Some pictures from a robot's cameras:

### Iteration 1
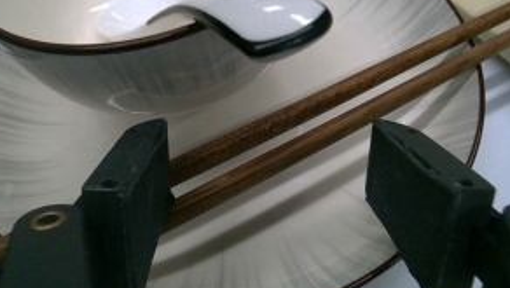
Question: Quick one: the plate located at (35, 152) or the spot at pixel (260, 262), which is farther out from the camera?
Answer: plate located at (35, 152)


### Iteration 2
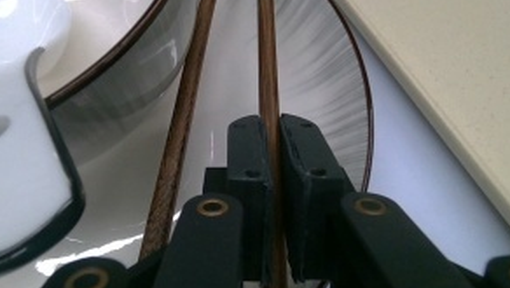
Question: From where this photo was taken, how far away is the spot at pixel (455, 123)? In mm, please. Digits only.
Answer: 145

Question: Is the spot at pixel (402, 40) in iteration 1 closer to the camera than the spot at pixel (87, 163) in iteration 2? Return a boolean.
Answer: false

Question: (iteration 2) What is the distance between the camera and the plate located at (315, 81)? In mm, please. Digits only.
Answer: 136

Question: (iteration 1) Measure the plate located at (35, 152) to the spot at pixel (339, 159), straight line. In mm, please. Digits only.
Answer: 116

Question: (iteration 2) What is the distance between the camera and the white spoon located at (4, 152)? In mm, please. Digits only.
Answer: 50

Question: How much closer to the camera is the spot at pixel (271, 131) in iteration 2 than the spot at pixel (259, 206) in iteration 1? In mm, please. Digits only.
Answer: 32

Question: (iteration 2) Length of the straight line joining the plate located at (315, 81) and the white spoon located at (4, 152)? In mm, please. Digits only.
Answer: 105

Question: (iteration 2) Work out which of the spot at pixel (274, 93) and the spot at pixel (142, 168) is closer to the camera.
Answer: spot at pixel (274, 93)

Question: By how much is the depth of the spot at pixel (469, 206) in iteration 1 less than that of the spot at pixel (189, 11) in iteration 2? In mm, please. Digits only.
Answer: 29

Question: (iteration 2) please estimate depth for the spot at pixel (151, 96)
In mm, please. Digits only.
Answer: 97

